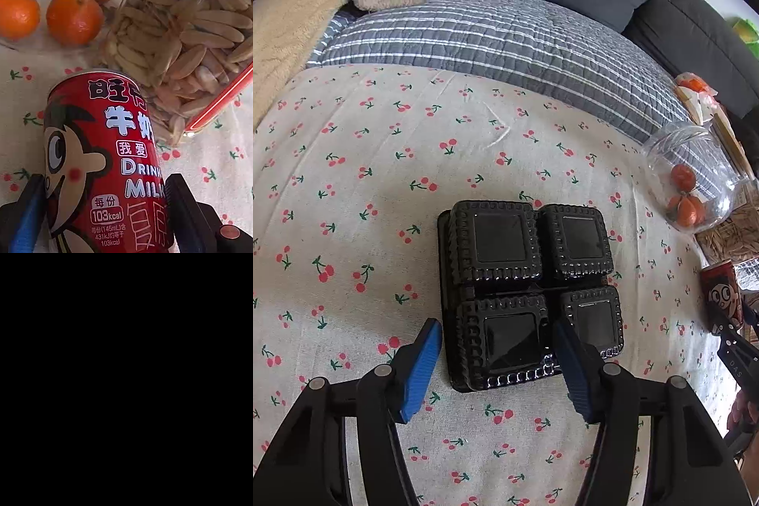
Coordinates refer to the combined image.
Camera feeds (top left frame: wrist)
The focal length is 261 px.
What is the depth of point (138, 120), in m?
0.104
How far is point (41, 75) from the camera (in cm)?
15.8
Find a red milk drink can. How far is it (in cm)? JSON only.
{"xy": [100, 139], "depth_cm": 9.3}
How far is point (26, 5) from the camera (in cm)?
14.8
